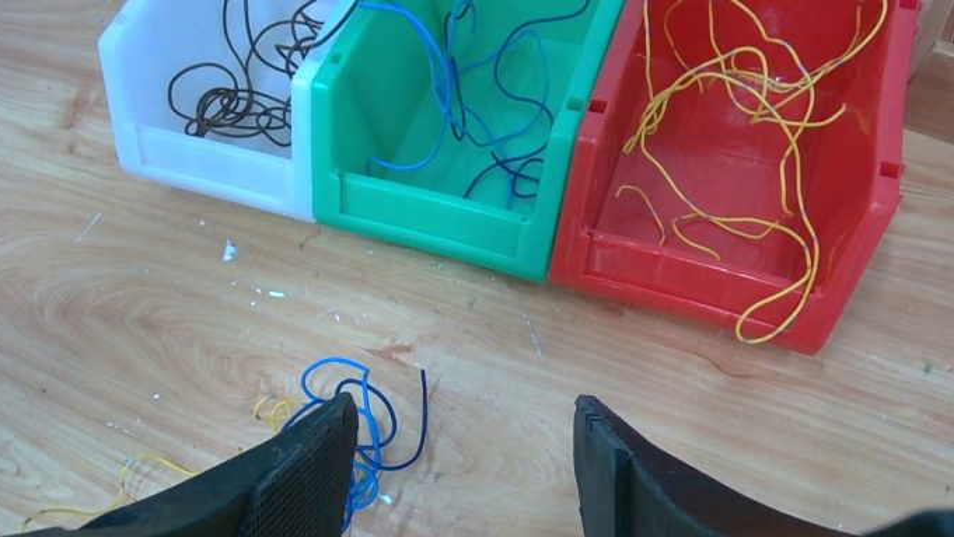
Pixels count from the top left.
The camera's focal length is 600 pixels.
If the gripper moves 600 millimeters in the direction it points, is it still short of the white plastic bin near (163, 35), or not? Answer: no
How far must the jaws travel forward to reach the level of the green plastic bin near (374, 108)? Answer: approx. 203 millimeters
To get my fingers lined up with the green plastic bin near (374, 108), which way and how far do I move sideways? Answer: left 54 millimeters
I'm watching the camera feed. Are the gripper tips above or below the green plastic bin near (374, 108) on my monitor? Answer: below
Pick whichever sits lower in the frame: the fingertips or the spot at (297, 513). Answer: the spot at (297, 513)
